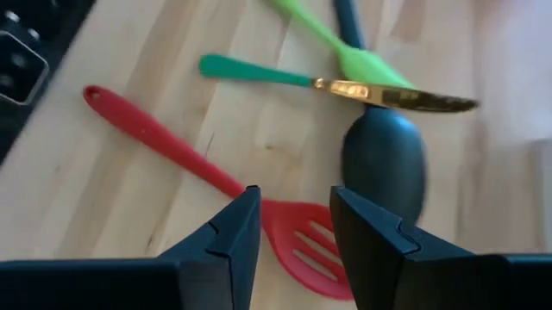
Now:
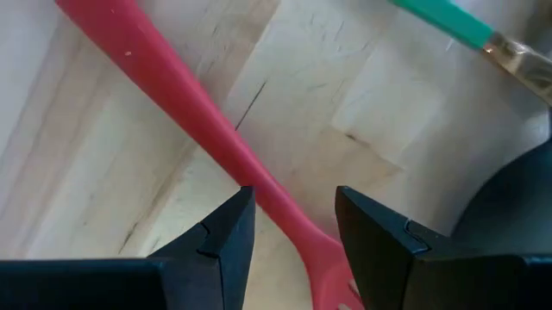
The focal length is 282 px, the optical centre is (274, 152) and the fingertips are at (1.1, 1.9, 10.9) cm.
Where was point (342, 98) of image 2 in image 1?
[256, 129]
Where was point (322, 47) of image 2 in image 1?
[238, 109]
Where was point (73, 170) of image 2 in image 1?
[115, 207]
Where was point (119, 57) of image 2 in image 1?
[138, 134]
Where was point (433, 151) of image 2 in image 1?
[317, 143]
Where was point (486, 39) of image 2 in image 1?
[310, 81]
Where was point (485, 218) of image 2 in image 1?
[355, 165]
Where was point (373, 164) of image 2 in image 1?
[286, 159]
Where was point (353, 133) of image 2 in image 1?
[268, 145]
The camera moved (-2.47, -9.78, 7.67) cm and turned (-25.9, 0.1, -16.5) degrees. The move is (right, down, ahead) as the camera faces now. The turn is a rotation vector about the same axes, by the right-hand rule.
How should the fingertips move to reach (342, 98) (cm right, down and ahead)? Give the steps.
Match in image 1: (256, 129)
Lens distortion: small
Without the rotation = (256, 129) rotated by (25.9, -0.1, 16.5) degrees = (282, -18)
Parallax in y = -18 - 98 = -116 px
Pixels from centre = -18 - 152 = -170 px
Depth = (focal length * move down - pixels from centre * move ahead) / parallax = (282 * (-9.78) - (-170) * 7.67) / (-116) = (-2757.96 - (-1303.9)) / (-116) = -1454.06 / (-116) = 12.5 cm
Right of the camera = (x - centre x) * depth / focal length = (342 - 274) * 12.5 / 282 = 3.0 cm
Down from the camera = (y - centre y) * depth / focal length = (98 - 152) * 12.5 / 282 = -2.4 cm
From the fingertips = (right, down, depth) - fingertips = (3.0, -2.4, 12.5) - (1.1, 1.9, 10.9) = (1.9, -4.3, 1.6) cm
Is that point where the fingertips would close? no
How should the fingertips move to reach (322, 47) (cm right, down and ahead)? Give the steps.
Match in image 1: (238, 109)
Lens distortion: small
Without the rotation = (238, 109) rotated by (25.9, -0.1, 16.5) degrees = (268, -52)
Parallax in y = -52 - 47 = -99 px
Pixels from centre = -52 - 152 = -204 px
Depth = (focal length * move down - pixels from centre * move ahead) / parallax = (282 * (-9.78) - (-204) * 7.67) / (-99) = (-2757.96 - (-1564.68)) / (-99) = -1193.28 / (-99) = 12.1 cm
Right of the camera = (x - centre x) * depth / focal length = (322 - 274) * 12.1 / 282 = 2.1 cm
Down from the camera = (y - centre y) * depth / focal length = (47 - 152) * 12.1 / 282 = -4.5 cm
From the fingertips = (right, down, depth) - fingertips = (2.1, -4.5, 12.1) - (1.1, 1.9, 10.9) = (1.0, -6.4, 1.2) cm
Is that point where the fingertips would close? no
